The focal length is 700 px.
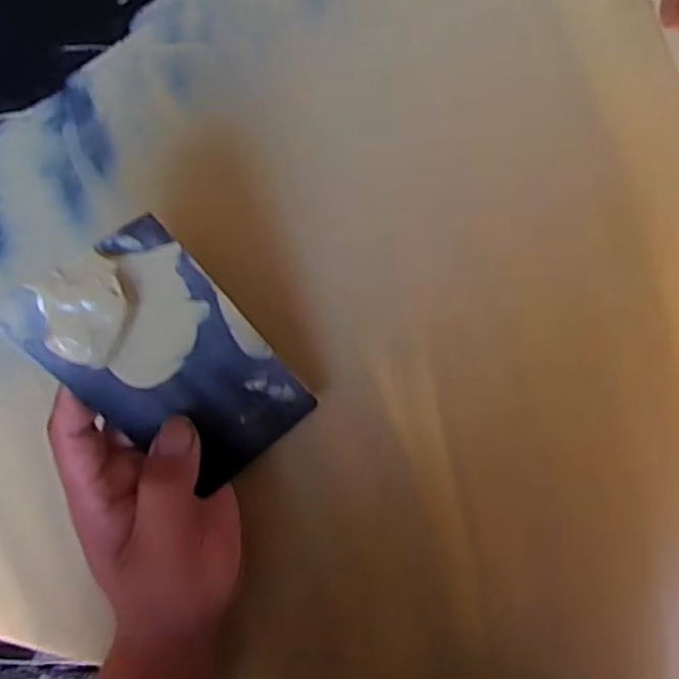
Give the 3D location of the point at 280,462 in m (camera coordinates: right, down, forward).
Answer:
(-0.030, 0.063, 0.359)

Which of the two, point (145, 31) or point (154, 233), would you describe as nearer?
point (154, 233)

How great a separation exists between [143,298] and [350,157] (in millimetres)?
130

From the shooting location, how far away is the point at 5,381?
366 millimetres

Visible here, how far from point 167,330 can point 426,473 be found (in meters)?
0.156

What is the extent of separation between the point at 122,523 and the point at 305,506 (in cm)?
10.1

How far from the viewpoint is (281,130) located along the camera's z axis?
343 millimetres

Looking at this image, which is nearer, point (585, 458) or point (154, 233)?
point (154, 233)

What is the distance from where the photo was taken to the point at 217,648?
0.382 m

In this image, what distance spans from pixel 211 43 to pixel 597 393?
27.0cm

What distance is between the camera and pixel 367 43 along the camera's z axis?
0.352 metres

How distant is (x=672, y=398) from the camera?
0.357 m

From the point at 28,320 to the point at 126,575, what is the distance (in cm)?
11.6

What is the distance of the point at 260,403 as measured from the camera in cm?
33.2

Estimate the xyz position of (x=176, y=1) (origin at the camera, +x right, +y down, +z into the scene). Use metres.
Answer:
(-0.087, -0.180, 0.361)

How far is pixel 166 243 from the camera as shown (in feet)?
0.925

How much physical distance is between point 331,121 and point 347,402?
0.143 m

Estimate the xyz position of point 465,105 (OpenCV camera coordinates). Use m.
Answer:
(0.065, -0.121, 0.356)

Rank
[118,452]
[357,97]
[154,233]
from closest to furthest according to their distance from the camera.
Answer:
[154,233] < [118,452] < [357,97]

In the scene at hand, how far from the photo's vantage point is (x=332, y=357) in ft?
1.160

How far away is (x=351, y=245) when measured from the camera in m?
0.350

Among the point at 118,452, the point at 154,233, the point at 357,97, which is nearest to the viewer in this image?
the point at 154,233

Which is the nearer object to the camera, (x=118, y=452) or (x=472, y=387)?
(x=118, y=452)
